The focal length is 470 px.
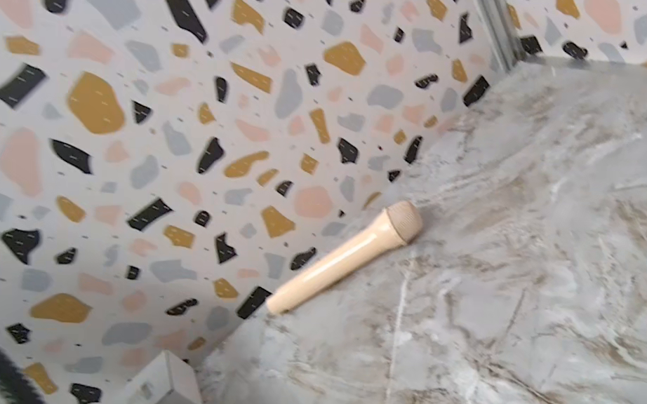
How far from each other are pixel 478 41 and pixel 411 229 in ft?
1.249

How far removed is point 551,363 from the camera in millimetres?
355

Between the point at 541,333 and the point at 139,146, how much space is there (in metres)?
0.542

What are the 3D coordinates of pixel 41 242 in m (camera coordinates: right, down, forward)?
(-0.336, 0.053, 0.674)

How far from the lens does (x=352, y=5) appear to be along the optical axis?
716mm

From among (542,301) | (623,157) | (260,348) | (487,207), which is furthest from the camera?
(260,348)

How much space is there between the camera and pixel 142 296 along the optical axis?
725 millimetres

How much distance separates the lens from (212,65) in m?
0.686

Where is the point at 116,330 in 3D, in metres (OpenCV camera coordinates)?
(-0.278, 0.173, 0.726)

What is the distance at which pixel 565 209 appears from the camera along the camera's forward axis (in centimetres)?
46.5

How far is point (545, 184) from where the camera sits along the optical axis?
1.671 feet

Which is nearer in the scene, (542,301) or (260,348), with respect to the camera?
(542,301)

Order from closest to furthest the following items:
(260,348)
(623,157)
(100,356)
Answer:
1. (623,157)
2. (260,348)
3. (100,356)

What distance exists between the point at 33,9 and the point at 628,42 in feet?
2.314

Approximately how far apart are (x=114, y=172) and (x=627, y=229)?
61.1cm

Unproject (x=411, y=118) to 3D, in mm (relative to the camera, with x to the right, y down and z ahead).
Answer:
(150, -125, 784)

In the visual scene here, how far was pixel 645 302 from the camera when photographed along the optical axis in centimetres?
33.9

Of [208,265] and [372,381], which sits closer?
[372,381]

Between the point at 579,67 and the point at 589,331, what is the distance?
0.430 m

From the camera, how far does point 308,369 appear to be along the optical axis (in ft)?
1.784

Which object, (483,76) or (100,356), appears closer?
(100,356)

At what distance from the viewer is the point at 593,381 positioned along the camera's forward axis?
32.2 centimetres

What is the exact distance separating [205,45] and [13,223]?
11.99 inches
